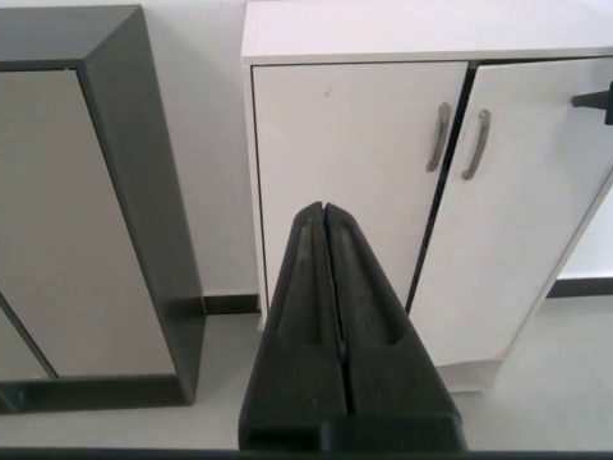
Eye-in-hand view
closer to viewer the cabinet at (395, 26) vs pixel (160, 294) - the cabinet at (395, 26)
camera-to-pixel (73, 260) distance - 567 mm
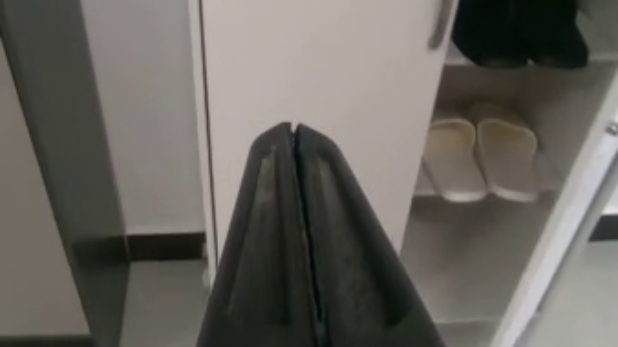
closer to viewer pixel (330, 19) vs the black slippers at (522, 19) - pixel (330, 19)
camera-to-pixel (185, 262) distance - 1053 mm
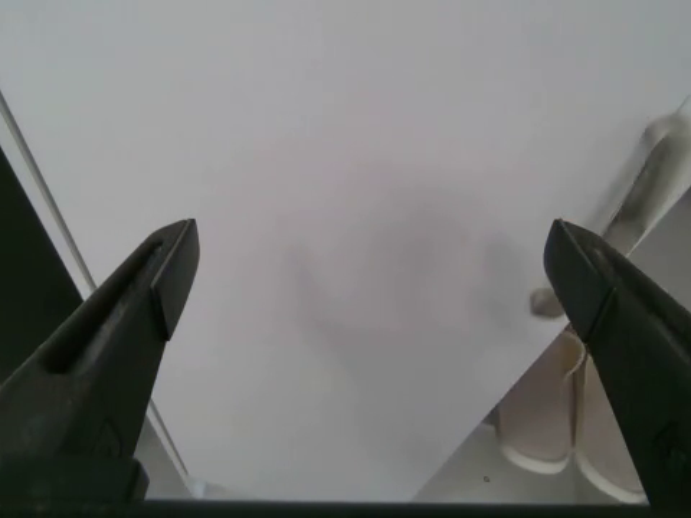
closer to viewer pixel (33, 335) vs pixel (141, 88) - pixel (141, 88)
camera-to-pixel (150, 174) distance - 269 mm
